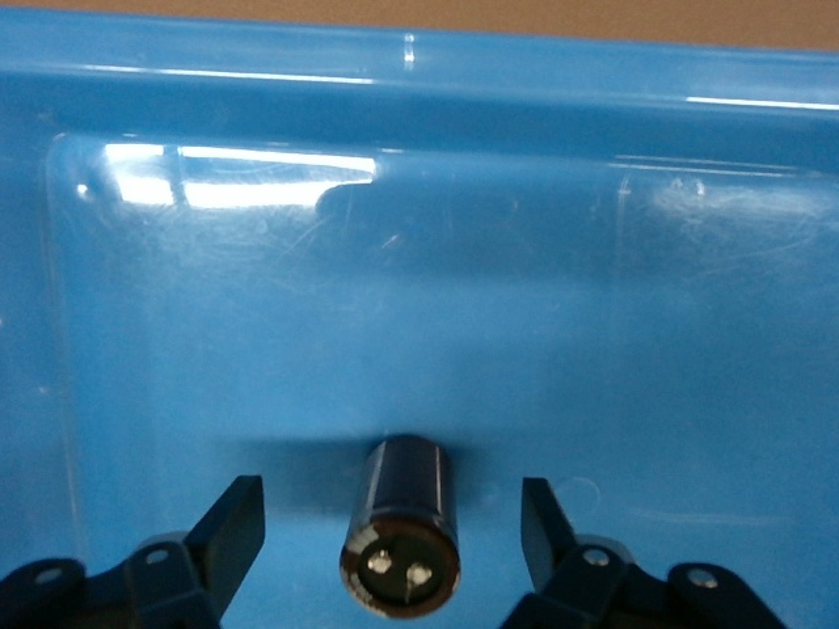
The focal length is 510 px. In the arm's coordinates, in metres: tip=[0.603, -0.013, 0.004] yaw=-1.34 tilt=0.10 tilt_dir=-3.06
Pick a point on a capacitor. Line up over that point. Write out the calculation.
Capacitor: pixel (404, 518)
Spot straight below the gripper: (391, 512)
Error right in the picture ≈ 0.006 m
Error up in the picture ≈ 0.023 m
Picture right, in the arm's axes = (cos(yaw), sin(yaw)) = (cos(-1.34), sin(-1.34)) = (0.229, -0.973)
Picture up, in the arm's axes = (-sin(yaw), cos(yaw)) = (0.973, 0.229)
Move = error right × picture right + error up × picture up = 0.006 × (0.229, -0.973) + 0.023 × (0.973, 0.229) = (0.024, -0.001) m
Target = tip + move = (0.603, -0.013) + (0.024, -0.001) = (0.627, -0.014) m
Length of the move = √(0.024² + (-0.001)²) = 0.024 m
Already lined up (within 0.02 m)? 0.024 ≥ 0.02, so no
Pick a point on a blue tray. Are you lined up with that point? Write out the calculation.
Blue tray: pixel (395, 197)
Spot straight below the gripper: (391, 512)
Error right in the picture ≈ 0.004 m
Error up in the picture ≈ 0.099 m
Picture right, in the arm's axes = (cos(yaw), sin(yaw)) = (cos(-1.34), sin(-1.34)) = (0.229, -0.973)
Picture up, in the arm's axes = (-sin(yaw), cos(yaw)) = (0.973, 0.229)
Move = error right × picture right + error up × picture up = 0.004 × (0.229, -0.973) + 0.099 × (0.973, 0.229) = (0.097, 0.019) m
Target = tip + move = (0.603, -0.013) + (0.097, 0.019) = (0.700, 0.006) m
Length of the move = √(0.097² + 0.019²) = 0.099 m
Lined up (within 0.02 m)? 0.099 ≥ 0.02, so no
